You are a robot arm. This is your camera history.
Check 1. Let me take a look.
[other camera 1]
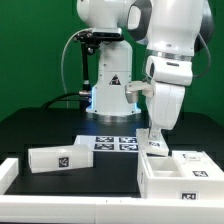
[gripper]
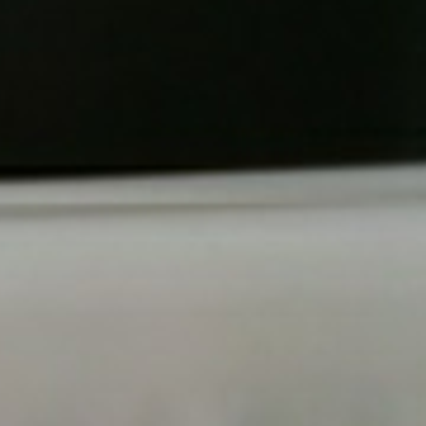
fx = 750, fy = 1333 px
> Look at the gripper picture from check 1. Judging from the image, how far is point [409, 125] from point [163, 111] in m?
0.048 metres
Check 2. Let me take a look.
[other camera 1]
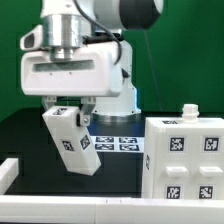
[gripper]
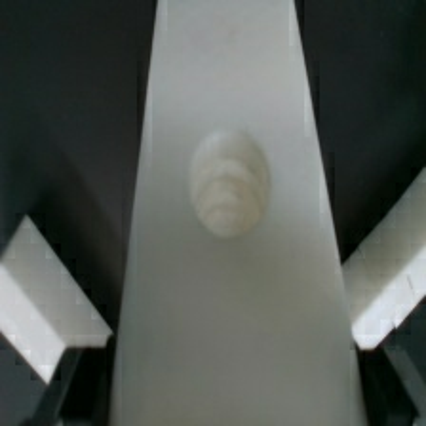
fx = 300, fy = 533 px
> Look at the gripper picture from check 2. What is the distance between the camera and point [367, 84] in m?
0.183 metres
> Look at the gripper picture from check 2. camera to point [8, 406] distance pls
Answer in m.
0.214 metres
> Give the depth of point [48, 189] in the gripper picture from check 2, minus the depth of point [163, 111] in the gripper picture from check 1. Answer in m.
0.036 metres
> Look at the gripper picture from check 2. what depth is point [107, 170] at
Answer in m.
0.179 metres
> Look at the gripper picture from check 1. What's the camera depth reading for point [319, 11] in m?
0.144 metres
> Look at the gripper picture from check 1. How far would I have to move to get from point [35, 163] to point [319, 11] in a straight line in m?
0.056 metres
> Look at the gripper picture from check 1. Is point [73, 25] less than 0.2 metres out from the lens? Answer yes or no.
yes
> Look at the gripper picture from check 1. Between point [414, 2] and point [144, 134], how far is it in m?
0.053 metres
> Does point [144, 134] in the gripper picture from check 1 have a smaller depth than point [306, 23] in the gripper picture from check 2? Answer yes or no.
yes
